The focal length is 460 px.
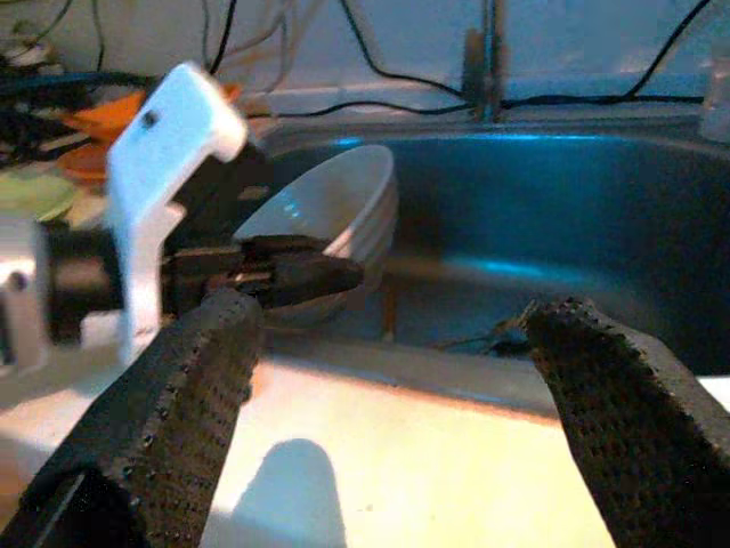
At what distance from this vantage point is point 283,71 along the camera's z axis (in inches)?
24.88

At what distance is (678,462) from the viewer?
62 millimetres

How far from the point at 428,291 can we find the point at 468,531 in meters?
0.408

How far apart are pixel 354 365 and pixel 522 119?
0.409m

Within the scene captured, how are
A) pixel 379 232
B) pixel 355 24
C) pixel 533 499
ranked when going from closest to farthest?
pixel 533 499
pixel 379 232
pixel 355 24

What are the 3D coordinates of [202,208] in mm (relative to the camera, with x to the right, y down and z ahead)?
(-54, -20, 153)

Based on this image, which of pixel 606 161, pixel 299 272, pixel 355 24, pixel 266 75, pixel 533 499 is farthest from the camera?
pixel 266 75

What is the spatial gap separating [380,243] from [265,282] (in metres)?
0.081

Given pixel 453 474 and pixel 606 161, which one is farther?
pixel 606 161

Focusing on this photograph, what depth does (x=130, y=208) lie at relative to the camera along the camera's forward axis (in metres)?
0.147

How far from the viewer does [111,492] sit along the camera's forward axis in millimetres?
52

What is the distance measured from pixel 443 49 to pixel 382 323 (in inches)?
12.88

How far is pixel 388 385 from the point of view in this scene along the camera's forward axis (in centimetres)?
19.4

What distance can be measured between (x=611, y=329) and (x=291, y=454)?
13.1 cm

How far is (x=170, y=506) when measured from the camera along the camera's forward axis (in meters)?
0.061

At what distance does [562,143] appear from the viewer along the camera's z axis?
45.6 cm

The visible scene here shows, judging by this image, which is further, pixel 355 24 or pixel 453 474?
pixel 355 24

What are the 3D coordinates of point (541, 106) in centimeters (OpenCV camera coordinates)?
(20.5, -18.5, 52.8)

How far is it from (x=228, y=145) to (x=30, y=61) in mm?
793

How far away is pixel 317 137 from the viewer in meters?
0.556

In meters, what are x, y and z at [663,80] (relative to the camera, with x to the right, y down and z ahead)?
(0.316, -0.197, 0.481)

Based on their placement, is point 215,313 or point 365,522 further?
point 365,522

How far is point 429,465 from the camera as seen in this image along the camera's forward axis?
161 mm
